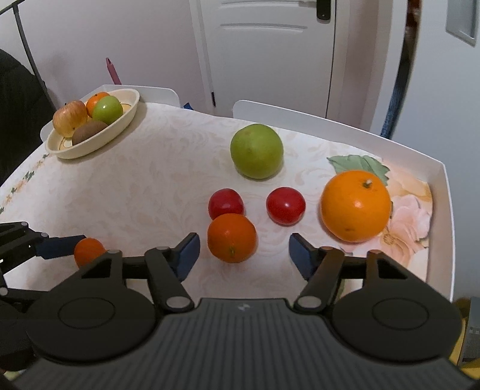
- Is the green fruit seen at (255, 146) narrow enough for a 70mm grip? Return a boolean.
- True
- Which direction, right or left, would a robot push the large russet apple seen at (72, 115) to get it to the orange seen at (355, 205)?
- Right
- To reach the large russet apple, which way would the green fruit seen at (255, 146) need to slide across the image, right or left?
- Left
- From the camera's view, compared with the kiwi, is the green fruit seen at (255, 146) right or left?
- Right
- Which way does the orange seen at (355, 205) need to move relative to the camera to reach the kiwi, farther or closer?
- Farther
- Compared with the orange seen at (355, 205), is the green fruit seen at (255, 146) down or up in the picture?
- Up
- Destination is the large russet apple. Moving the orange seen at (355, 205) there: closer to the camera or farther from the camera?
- Farther
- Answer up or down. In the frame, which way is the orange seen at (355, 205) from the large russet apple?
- Down
